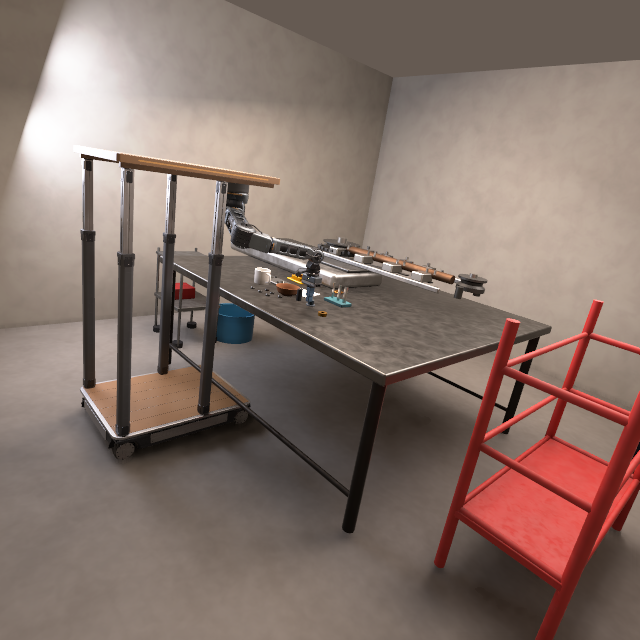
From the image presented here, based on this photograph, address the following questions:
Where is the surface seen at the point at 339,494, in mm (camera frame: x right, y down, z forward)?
(92, 827, 2046)

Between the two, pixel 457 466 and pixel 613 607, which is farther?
pixel 457 466

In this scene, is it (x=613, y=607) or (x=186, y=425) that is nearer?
(x=613, y=607)

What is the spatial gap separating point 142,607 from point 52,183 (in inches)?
114.53

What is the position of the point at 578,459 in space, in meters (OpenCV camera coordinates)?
(1.259, 0.680, 2.102)

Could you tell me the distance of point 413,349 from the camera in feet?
5.929

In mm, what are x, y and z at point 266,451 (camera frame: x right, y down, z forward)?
(-282, 694, 2275)

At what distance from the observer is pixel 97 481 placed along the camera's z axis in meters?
1.886

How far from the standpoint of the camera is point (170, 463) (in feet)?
6.793

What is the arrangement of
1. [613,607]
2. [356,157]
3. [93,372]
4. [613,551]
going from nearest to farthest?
[613,607]
[613,551]
[93,372]
[356,157]

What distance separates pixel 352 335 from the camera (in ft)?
6.095

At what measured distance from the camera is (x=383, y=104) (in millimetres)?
5025

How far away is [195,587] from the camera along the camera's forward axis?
148.6cm

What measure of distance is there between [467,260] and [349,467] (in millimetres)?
3023

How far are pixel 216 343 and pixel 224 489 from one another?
1746 millimetres

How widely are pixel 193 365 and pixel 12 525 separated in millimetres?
1237

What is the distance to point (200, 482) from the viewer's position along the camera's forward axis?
197.9 cm

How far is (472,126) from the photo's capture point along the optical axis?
4362mm

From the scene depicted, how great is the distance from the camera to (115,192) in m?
3.412

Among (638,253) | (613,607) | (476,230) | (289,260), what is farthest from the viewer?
(476,230)

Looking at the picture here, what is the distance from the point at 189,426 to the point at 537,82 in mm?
4112

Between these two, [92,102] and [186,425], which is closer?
[186,425]

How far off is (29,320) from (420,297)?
2919 millimetres
